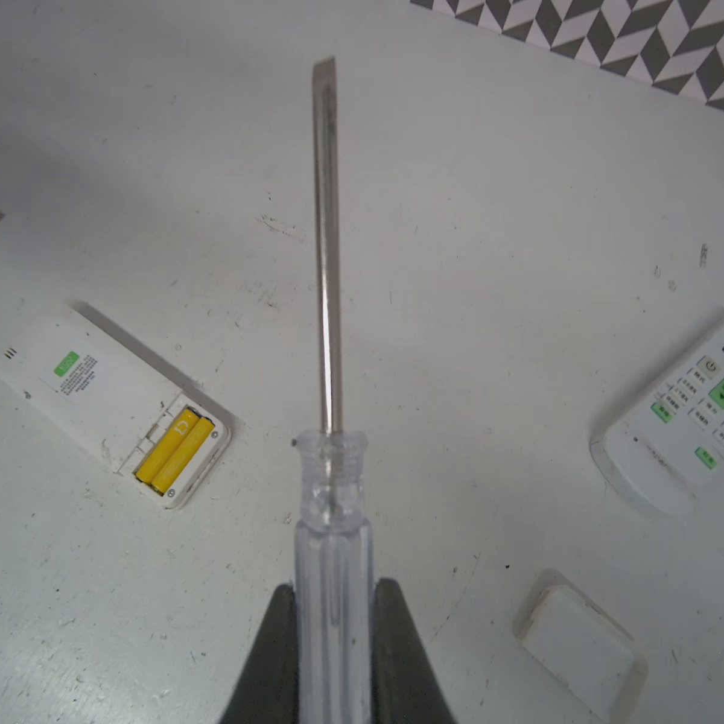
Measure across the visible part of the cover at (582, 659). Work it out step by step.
Physical size: about 4.0 cm
Edge pixels: (562, 682), (615, 625)
Apparent size = sqrt((615 - 562)^2 + (682 - 625)^2) = 78 px
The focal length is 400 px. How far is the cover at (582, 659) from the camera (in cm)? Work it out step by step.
Distance = focal length * physical size / apparent size = 400 * 4.0 / 78 = 20.5 cm
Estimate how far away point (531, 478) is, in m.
0.234
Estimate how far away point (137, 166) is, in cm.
31.3
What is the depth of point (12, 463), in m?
0.228
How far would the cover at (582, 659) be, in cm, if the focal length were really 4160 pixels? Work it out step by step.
Distance = focal length * physical size / apparent size = 4160 * 4.0 / 78 = 213.3 cm
